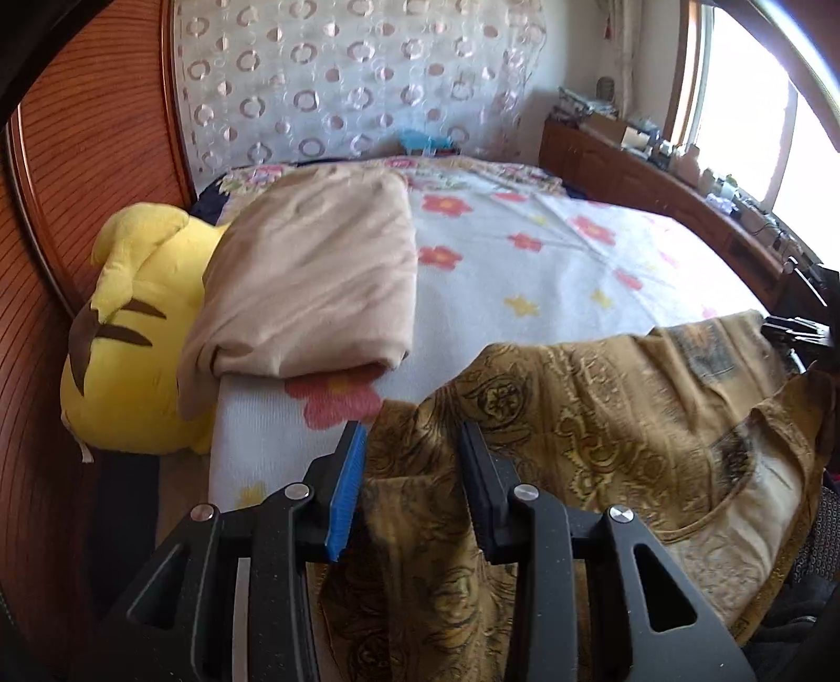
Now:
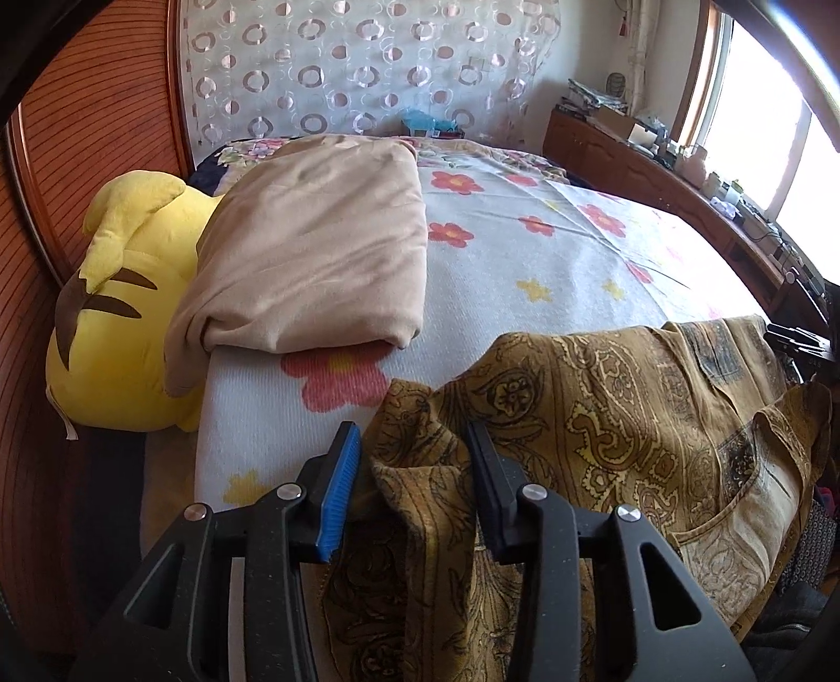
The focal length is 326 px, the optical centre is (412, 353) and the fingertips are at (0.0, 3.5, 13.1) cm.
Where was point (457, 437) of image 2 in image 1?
[443, 445]
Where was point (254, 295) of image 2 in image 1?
[257, 326]
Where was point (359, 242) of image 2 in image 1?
[352, 271]
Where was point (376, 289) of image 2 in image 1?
[368, 315]
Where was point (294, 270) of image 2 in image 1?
[292, 301]
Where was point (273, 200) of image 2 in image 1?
[271, 234]
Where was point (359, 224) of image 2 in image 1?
[352, 253]
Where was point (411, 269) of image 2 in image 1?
[400, 295]
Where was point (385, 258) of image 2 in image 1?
[376, 285]
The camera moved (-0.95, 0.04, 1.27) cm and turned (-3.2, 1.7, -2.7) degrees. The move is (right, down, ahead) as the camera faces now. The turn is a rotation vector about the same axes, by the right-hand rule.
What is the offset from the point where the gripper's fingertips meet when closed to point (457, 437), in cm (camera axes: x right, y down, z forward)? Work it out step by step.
Same point in image 1: (443, 445)
Lens distortion: small
Corrected for the turn = (443, 445) rotated by (3.2, -1.7, 2.7) degrees = (429, 427)
Parallax in x = 429 - 457 = -28 px
Pixels from centre = 429 - 412 = 17 px
Depth = (focal length * move right - pixels from centre * move ahead) / parallax = (326 * (-0.95) - 17 * 1.27) / (-28) = (-309.7 - 21.59) / (-28) = -331.29 / (-28) = 11.8 cm
Right of the camera = (x - centre x) * depth / focal length = (457 - 412) * 11.8 / 326 = 1.6 cm
Down from the camera = (y - centre y) * depth / focal length = (437 - 353) * 11.8 / 326 = 3.0 cm
Offset = (right, down, depth) - fingertips = (1.6, 3.0, 11.8) - (0.0, 3.5, 13.1) = (1.6, -0.5, -1.3) cm
Between the fingers? yes
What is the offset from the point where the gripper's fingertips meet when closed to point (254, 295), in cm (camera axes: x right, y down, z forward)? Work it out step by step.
Same point in image 1: (257, 326)
Lens distortion: small
Corrected for the turn = (257, 326) rotated by (3.2, -1.7, 2.7) degrees = (246, 299)
Parallax in x = 246 - 254 = -8 px, too small to triangulate
Depth ~ 14.1 cm
Right of the camera ~ -7.5 cm
Down from the camera ~ -2.8 cm
Offset = (right, down, depth) - fingertips = (-7.5, -2.8, 14.1) - (0.0, 3.5, 13.1) = (-7.5, -6.3, 1.0) cm
Between the fingers? no
